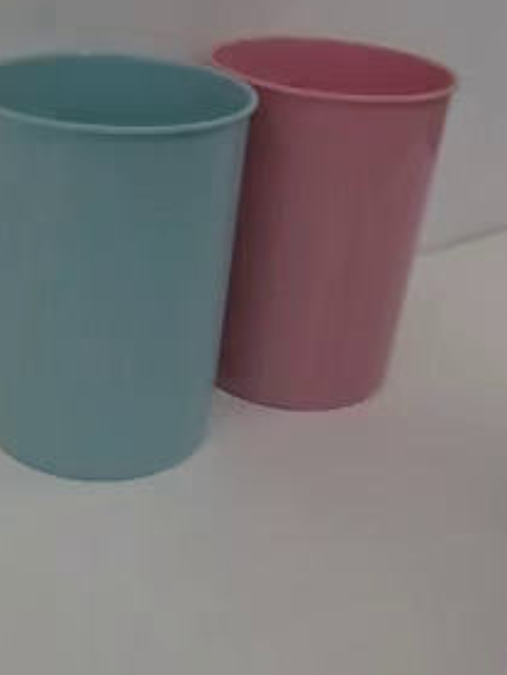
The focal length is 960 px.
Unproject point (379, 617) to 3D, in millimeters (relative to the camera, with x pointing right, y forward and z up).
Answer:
(55, 424, -124)

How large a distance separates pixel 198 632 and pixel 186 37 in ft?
1.102

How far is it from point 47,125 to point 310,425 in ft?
0.791

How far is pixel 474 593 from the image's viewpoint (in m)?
0.446

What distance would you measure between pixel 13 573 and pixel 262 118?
0.858ft

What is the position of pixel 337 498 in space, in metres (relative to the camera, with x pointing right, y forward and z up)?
(0.043, 0.501, -0.084)

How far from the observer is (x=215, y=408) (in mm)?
569

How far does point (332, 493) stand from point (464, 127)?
0.365m

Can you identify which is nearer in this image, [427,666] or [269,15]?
[427,666]

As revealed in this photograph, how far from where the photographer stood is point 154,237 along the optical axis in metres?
0.441

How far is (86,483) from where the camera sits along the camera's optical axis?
1.597ft

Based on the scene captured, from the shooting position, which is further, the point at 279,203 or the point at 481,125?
the point at 481,125

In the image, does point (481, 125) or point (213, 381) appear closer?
point (213, 381)

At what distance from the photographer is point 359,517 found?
1.600 feet

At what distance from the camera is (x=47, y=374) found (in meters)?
0.464

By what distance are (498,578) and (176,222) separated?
0.225 m

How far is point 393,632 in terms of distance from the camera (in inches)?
16.43

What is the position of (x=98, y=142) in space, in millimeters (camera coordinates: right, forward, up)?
(-67, 410, 83)

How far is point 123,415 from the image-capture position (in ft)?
1.560

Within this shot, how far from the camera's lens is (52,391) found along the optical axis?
1.531ft

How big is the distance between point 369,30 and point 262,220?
0.640ft
